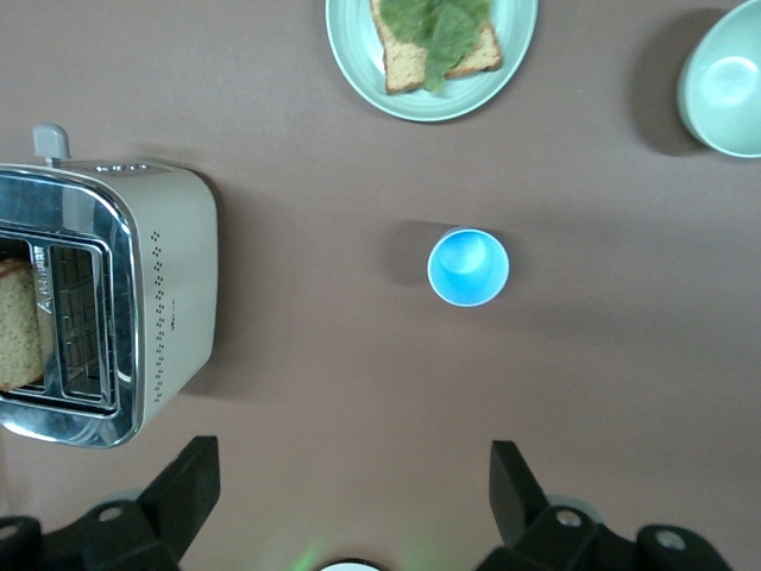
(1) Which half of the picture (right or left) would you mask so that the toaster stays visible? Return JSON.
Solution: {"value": "right"}
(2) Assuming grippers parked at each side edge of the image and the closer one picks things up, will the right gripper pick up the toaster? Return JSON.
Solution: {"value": "no"}
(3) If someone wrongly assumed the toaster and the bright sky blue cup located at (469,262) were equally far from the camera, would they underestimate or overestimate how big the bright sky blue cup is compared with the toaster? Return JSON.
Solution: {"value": "underestimate"}
